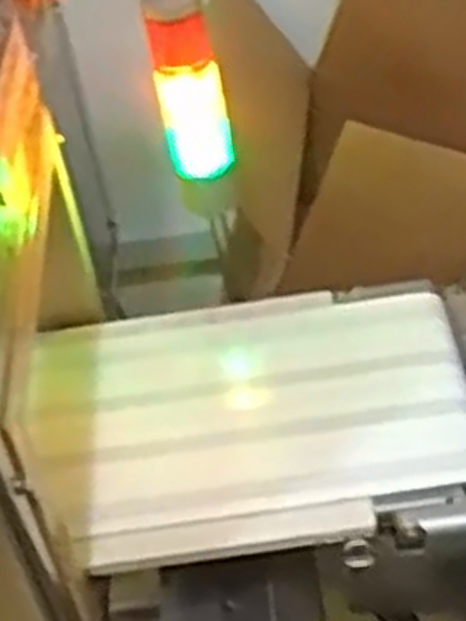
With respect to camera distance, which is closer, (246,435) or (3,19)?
(3,19)

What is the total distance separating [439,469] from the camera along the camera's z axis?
34.50 inches

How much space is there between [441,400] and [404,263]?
12.43 inches

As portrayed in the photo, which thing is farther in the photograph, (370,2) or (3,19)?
(370,2)

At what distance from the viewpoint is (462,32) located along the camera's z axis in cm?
152.9

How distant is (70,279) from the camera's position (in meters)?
0.983

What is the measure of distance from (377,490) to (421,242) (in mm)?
406

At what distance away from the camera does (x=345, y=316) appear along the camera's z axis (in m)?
1.017

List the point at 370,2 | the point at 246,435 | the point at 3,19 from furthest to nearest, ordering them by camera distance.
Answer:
the point at 370,2, the point at 246,435, the point at 3,19

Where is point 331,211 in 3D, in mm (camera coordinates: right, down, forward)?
(106, -106, 1210)

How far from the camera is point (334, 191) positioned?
1.209 m

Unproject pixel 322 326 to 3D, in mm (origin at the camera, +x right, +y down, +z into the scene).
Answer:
(81, 14, 1014)

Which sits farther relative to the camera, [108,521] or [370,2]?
[370,2]

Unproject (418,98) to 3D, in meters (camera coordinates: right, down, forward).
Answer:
(0.263, -0.300, 1.587)

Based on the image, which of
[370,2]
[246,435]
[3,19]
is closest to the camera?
[3,19]

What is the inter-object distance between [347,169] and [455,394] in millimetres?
363

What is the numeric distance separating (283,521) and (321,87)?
0.860m

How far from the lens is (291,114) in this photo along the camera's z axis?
1582 mm

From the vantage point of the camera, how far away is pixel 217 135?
1000 mm

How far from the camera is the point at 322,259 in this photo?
4.004 ft

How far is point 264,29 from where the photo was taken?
59.67 inches

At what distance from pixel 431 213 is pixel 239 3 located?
45.5 centimetres

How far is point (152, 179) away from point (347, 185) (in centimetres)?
53.7
